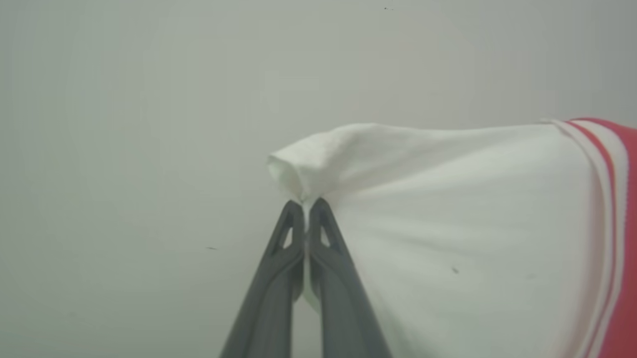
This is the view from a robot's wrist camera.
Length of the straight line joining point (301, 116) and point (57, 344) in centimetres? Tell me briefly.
Somewhere around 56.1 centimeters.

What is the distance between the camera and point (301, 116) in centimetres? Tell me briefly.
I'd estimate 37.8 centimeters.

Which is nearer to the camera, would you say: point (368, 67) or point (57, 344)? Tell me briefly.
Point (368, 67) is nearer the lens.

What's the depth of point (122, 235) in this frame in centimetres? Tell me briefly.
About 44.1 centimeters from the camera.

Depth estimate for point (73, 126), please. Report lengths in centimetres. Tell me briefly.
Looks like 36.6 centimeters.

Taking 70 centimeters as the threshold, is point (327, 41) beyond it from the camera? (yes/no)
no

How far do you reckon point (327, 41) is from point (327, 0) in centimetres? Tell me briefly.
Straight line: 4.7 centimeters.

